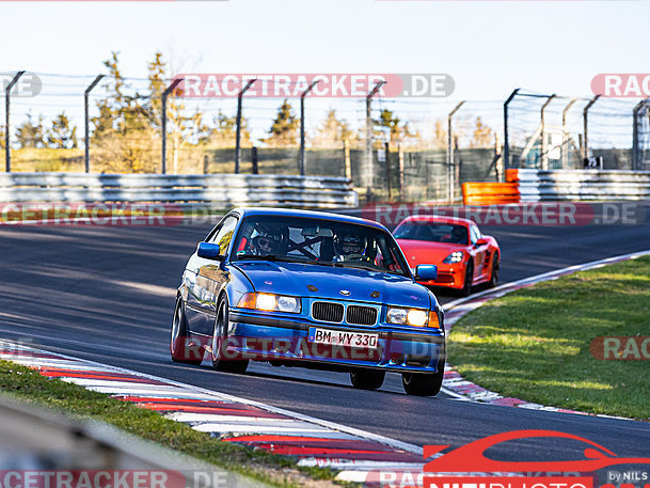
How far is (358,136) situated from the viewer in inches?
1333

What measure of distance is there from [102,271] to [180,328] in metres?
7.90

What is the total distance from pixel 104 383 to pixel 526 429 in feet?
9.75

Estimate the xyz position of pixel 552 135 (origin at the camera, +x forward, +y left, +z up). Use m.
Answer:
(36.32, -7.79, 3.73)

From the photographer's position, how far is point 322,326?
828cm

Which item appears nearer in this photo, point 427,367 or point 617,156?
point 427,367

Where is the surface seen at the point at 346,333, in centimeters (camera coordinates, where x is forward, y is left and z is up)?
(830, -17, -70)

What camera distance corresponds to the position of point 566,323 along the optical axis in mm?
16448

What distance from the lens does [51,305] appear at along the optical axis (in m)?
14.5

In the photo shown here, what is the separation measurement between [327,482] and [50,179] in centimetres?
2063

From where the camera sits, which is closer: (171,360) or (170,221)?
(171,360)

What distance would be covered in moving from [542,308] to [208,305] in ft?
31.6

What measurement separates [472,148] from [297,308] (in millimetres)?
34221

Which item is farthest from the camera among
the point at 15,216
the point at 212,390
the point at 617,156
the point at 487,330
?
the point at 617,156

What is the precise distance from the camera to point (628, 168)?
38.3m

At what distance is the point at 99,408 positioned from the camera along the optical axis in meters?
6.43

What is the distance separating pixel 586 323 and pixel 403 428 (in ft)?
34.4

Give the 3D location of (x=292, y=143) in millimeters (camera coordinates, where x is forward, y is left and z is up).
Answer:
(77570, 2356, 7378)

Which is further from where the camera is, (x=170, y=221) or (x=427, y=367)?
(x=170, y=221)

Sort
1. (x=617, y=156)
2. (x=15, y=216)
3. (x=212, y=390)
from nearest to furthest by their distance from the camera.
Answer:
(x=212, y=390) < (x=15, y=216) < (x=617, y=156)

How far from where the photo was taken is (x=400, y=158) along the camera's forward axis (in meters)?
38.4

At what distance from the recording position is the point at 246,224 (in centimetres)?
949

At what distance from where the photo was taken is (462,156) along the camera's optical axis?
45.9 meters
